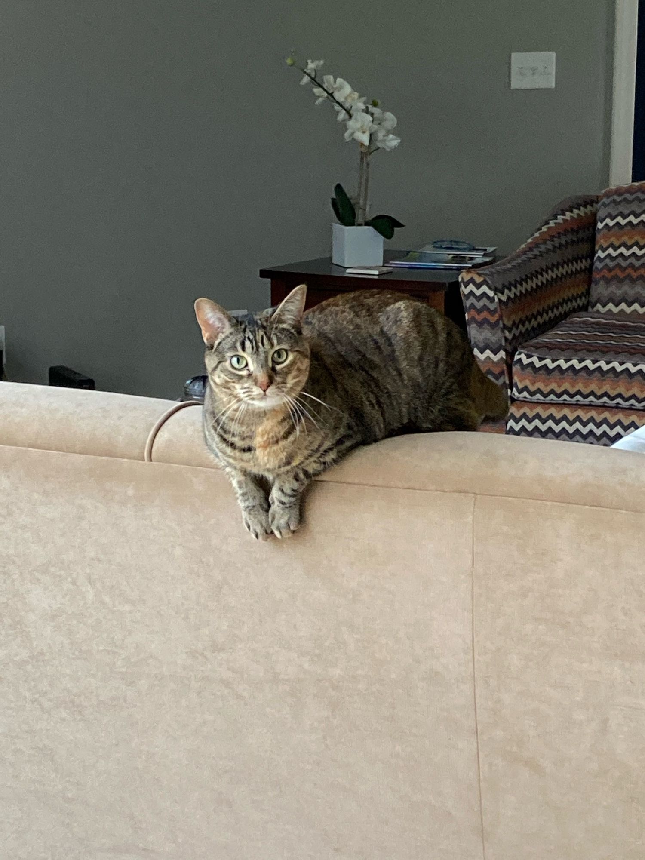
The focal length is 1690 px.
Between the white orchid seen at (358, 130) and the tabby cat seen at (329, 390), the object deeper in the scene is the white orchid.
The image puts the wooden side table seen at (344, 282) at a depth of 3.93 m.
